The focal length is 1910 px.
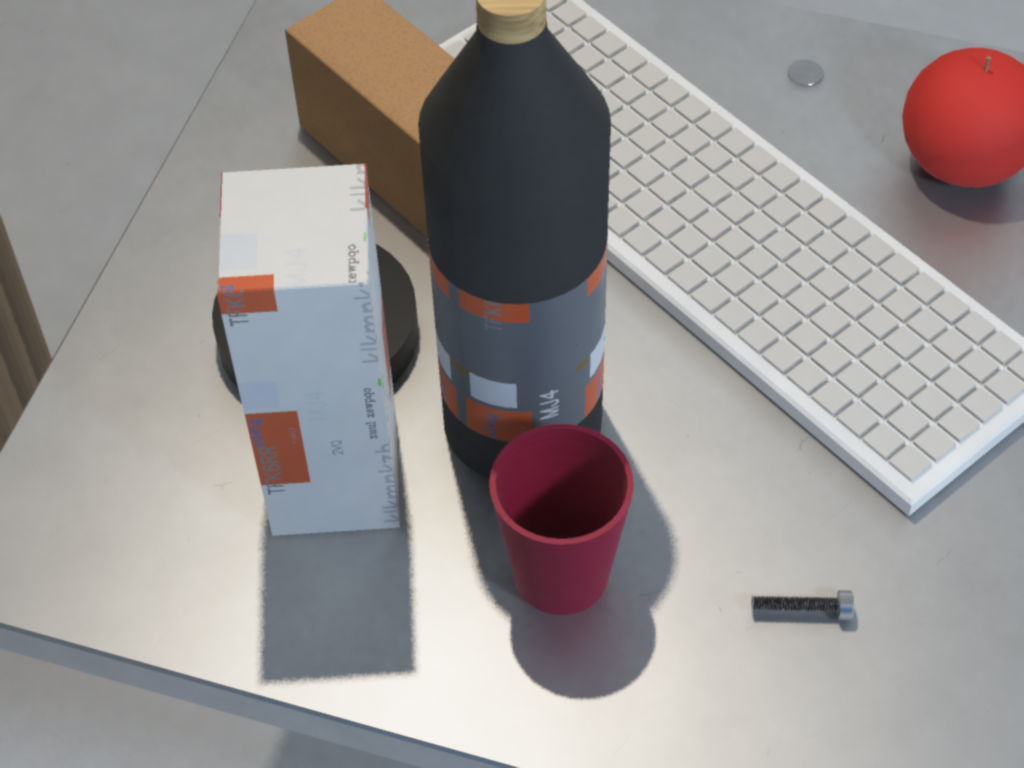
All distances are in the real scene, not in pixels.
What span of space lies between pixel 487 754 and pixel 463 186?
28.4cm

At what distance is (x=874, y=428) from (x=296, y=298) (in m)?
0.35

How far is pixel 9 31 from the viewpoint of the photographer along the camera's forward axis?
2.37 metres

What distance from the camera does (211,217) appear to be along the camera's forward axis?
1148 mm

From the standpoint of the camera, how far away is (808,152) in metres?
1.17

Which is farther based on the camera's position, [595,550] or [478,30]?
[595,550]

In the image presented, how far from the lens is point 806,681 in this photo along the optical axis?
3.135 feet

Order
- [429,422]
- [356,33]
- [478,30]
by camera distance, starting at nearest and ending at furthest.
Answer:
[478,30]
[429,422]
[356,33]

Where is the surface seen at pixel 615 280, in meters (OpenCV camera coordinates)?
(0.060, -0.060, 1.112)

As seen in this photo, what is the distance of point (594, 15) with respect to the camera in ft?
4.02

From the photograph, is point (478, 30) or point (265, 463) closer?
point (478, 30)

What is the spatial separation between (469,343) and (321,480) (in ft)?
0.35

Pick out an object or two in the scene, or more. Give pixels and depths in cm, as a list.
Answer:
- cup (561, 503): 98.7 cm
- bottle (516, 233): 86.3 cm

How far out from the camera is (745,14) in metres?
1.24

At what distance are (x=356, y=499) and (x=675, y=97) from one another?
352 millimetres

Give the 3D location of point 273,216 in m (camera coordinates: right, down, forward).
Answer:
(-0.109, -0.077, 0.874)

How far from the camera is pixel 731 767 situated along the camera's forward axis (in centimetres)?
92.9

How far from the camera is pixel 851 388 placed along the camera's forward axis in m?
1.04
